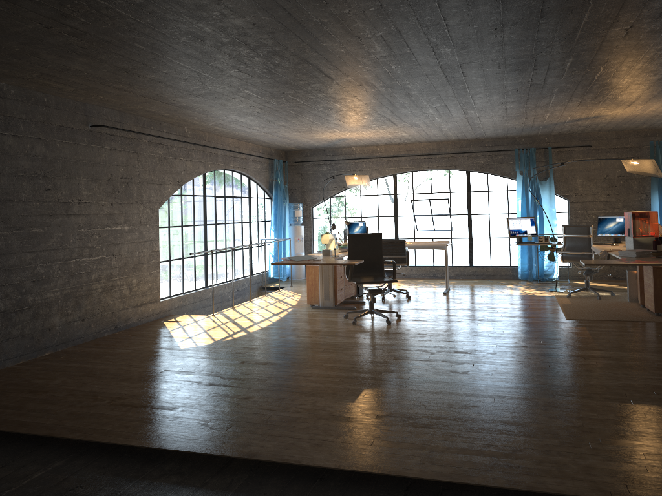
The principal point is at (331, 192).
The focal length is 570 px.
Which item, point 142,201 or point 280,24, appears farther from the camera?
point 142,201

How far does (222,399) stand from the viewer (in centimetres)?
399

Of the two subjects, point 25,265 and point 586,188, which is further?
point 586,188

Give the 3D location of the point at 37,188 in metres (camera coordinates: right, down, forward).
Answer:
(-2.78, -0.04, 5.40)

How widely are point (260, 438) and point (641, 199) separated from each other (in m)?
8.46

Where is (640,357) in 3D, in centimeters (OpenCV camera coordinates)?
(259, 138, 477)

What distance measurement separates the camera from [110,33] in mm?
3786

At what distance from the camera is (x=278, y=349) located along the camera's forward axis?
5.39m

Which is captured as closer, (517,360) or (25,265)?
(517,360)

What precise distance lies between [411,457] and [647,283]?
494 centimetres

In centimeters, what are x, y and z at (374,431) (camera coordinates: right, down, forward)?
(25, 140, 333)

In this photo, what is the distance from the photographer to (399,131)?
8940 mm

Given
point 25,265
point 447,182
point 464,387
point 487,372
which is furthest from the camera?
point 447,182

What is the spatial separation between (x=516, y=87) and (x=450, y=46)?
6.04 feet

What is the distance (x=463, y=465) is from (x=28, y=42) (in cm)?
381

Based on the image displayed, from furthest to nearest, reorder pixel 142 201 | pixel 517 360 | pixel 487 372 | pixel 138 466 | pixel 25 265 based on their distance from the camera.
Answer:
pixel 142 201 → pixel 25 265 → pixel 517 360 → pixel 487 372 → pixel 138 466

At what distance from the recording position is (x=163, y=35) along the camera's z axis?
3.86 m

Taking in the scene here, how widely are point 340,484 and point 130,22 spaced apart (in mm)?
2946

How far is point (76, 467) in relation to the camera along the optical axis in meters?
3.14

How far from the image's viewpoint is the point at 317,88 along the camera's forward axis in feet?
18.6

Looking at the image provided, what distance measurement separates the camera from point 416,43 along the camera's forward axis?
4.21 metres

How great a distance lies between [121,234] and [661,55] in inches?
224

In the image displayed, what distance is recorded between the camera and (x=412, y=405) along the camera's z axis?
3.76 meters
